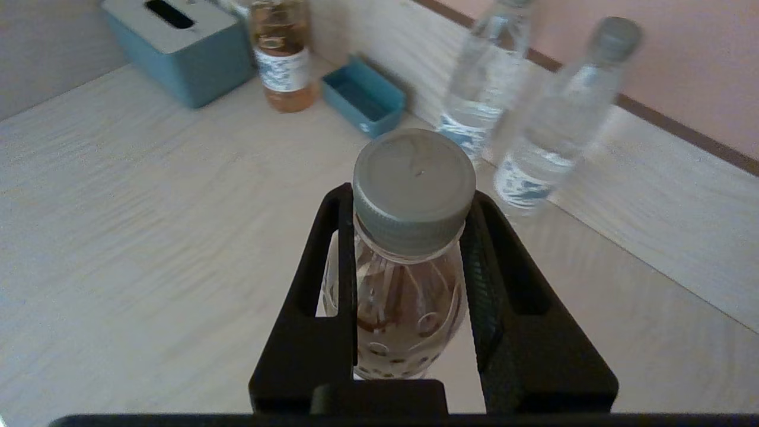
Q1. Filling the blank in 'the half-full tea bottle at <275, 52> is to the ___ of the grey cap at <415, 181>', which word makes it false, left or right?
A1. right

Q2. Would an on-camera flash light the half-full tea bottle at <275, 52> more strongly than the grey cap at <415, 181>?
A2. no

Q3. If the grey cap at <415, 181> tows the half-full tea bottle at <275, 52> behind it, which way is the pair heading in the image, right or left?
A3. right

